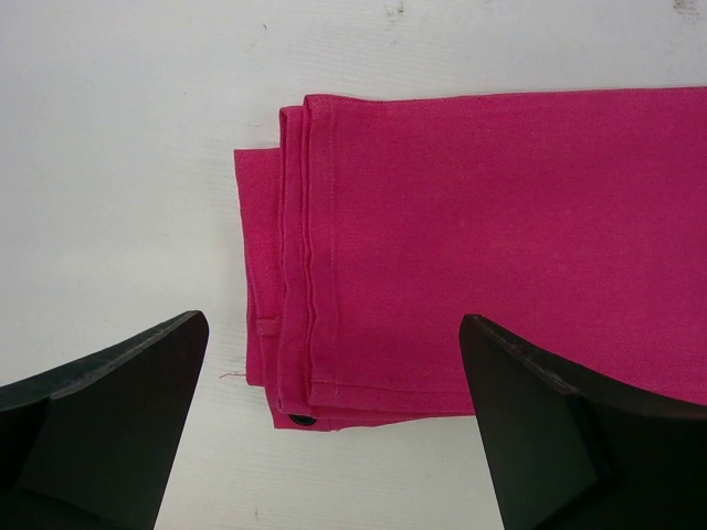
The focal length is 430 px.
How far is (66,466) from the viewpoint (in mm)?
77

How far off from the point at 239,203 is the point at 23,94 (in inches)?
6.99

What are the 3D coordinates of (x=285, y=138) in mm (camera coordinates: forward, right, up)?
(281, -42, 87)

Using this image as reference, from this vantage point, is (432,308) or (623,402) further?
(432,308)

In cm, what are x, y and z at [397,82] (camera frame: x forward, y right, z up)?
(30.1, 3.3, 13.3)

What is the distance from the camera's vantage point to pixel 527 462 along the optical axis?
9.5 centimetres

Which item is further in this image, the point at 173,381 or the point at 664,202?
the point at 664,202

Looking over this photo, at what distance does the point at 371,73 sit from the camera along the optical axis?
30.2cm

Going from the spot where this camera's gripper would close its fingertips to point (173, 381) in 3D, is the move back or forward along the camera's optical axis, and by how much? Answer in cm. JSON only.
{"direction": "back", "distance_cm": 2.6}

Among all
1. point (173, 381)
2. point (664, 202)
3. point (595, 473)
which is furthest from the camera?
point (664, 202)

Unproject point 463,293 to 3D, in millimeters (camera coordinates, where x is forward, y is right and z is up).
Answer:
(295, 78, -14)

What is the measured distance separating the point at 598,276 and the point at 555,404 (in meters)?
0.247

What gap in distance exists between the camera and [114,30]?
306 mm

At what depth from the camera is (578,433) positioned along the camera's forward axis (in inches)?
2.91

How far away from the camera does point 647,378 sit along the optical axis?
29.0 centimetres

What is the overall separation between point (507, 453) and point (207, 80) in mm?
305

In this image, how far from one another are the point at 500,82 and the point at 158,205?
259mm

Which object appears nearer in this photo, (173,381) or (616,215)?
(173,381)

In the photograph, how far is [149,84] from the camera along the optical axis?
1.009ft

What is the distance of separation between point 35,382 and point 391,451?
0.274m

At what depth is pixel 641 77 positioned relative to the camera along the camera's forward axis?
29.5 cm

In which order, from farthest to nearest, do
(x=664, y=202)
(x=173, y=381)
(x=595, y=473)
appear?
(x=664, y=202) > (x=173, y=381) > (x=595, y=473)

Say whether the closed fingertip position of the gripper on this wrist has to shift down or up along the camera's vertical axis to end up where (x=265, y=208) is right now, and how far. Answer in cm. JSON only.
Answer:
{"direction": "up", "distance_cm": 5.9}

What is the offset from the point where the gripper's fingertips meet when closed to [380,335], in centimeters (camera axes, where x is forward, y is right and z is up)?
(14.2, 2.6, -2.6)

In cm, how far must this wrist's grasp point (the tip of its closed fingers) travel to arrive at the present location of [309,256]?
14.1

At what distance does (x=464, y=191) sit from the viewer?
290 mm

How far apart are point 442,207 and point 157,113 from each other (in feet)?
0.702
